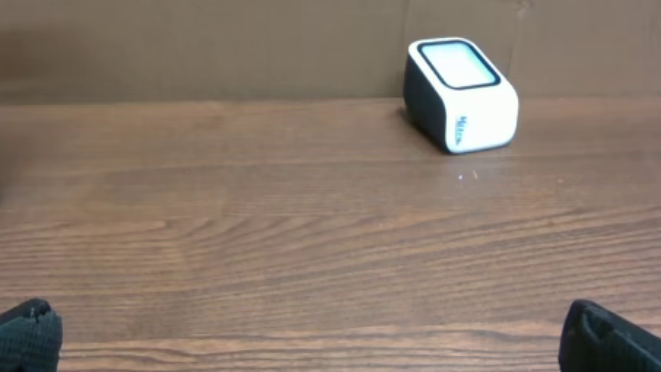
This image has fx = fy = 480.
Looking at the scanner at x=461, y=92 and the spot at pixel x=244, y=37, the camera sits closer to the scanner at x=461, y=92.
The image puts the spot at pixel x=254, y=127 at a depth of 54.6 cm.
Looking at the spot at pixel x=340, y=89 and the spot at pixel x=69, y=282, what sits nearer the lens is the spot at pixel x=69, y=282.
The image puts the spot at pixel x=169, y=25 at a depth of 55.9 cm.
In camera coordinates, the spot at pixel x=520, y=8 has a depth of 58.9 cm.
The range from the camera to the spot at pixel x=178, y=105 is 59.1 cm.
